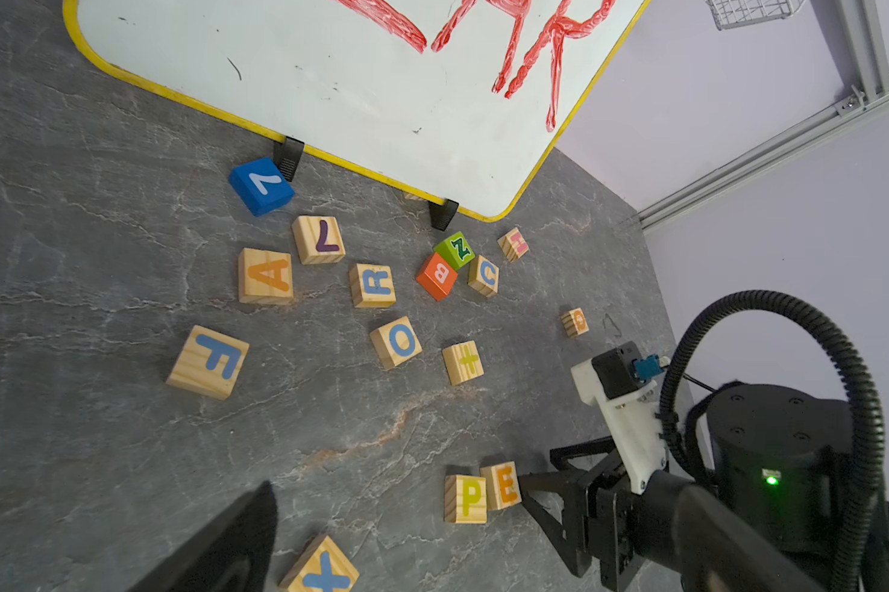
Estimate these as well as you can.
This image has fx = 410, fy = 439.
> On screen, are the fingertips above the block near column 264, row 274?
no
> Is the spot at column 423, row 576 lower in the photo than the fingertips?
yes
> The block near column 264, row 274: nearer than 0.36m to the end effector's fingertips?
yes
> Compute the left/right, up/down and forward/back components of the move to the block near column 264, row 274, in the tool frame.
left 0.129m, down 0.026m, forward 0.177m
